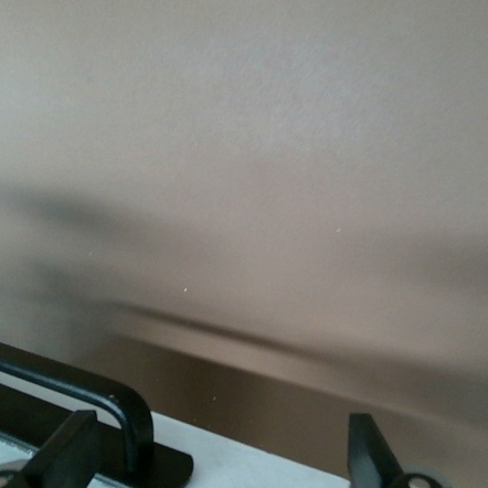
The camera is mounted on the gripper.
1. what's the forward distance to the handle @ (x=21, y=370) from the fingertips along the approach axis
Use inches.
Around 1.3 inches forward.
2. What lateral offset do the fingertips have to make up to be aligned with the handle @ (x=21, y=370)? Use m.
About 0.097 metres to the left, I think.
